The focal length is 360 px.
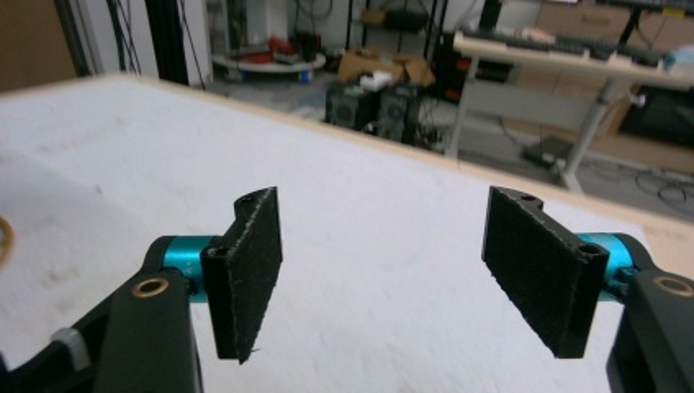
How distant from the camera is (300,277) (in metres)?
0.271

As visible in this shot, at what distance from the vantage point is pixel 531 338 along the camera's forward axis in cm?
24.3

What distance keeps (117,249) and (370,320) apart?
205mm

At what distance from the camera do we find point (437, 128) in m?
2.233

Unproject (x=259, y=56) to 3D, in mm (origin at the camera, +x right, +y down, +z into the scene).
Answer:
(-714, -1143, 2904)

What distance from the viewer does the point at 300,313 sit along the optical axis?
0.243 metres

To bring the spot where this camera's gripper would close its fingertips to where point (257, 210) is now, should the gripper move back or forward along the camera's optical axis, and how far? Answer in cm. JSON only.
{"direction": "back", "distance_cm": 2.8}

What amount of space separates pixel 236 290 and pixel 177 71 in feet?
4.913

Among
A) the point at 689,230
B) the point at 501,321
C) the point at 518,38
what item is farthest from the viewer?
the point at 518,38

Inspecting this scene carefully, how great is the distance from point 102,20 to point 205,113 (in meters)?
1.639

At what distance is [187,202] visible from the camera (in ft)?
1.110

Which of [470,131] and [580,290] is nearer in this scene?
[580,290]

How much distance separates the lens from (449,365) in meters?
0.220

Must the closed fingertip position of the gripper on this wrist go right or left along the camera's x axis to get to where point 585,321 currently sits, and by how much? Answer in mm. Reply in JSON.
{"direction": "right", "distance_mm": 38}

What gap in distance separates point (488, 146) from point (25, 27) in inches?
90.30

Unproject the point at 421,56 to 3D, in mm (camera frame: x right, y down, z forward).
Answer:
(606, -1132, 2879)

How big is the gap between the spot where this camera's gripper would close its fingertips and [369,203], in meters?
0.250

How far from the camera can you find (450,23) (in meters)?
2.724

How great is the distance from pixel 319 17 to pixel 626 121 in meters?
2.457

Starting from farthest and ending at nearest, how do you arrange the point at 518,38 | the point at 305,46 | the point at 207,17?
the point at 305,46 → the point at 207,17 → the point at 518,38

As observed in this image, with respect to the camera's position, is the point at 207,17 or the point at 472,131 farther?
the point at 207,17

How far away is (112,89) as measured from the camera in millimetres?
581

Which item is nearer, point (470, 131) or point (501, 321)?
point (501, 321)

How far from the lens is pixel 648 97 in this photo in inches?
77.54

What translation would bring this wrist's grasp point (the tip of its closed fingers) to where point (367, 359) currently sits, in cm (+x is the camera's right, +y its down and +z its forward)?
(0.4, 9.4, 10.6)

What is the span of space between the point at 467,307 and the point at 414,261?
0.182 feet

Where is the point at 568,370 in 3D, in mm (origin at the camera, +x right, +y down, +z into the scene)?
(141, 111, 224)
